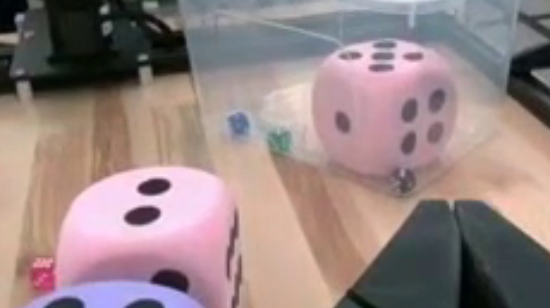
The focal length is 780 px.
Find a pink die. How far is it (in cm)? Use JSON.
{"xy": [386, 87], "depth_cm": 52.2}
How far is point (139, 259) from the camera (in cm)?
35.5
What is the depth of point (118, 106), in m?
0.682
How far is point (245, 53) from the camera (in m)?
0.579
